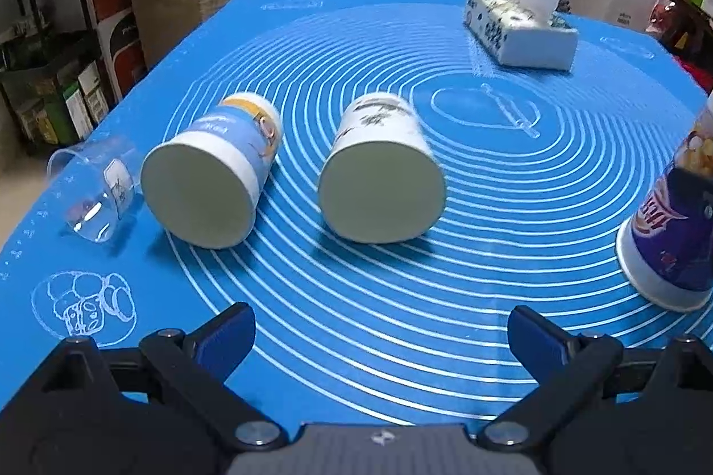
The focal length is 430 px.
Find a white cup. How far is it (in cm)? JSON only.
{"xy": [381, 178], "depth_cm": 21.5}
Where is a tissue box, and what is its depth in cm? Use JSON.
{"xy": [520, 30], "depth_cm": 38.7}
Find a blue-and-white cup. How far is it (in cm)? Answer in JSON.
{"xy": [213, 184], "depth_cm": 20.3}
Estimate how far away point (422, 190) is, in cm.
21.9
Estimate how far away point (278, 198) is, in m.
0.264
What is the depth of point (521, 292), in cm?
22.2
